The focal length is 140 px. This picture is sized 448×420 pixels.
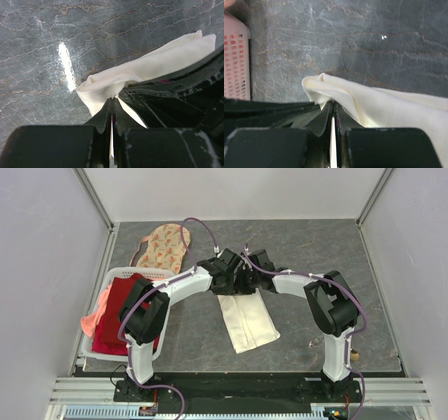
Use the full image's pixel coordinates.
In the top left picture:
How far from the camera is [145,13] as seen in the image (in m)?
0.15

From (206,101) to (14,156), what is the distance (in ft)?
0.27

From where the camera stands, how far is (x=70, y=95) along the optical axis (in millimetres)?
178

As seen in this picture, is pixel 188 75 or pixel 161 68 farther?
pixel 161 68

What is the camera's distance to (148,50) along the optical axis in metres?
0.17

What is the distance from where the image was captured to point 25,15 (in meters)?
0.14

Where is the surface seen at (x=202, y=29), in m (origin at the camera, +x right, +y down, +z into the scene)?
(0.108, -0.067, 0.164)

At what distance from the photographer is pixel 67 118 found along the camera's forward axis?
0.624 ft

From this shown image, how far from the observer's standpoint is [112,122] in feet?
0.30

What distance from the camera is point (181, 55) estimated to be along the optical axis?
0.490 feet

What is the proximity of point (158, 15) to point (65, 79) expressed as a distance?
132mm

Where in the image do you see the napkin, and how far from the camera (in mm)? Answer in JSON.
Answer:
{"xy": [157, 65], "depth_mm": 154}

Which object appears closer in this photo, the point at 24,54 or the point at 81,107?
the point at 24,54

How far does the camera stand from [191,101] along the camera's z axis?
0.265ft

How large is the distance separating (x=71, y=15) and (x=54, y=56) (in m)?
0.05

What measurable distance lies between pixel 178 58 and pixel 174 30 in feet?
0.12

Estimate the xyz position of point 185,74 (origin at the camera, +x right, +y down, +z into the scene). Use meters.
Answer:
(0.048, -0.007, 0.092)

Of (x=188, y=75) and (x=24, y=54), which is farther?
(x=24, y=54)
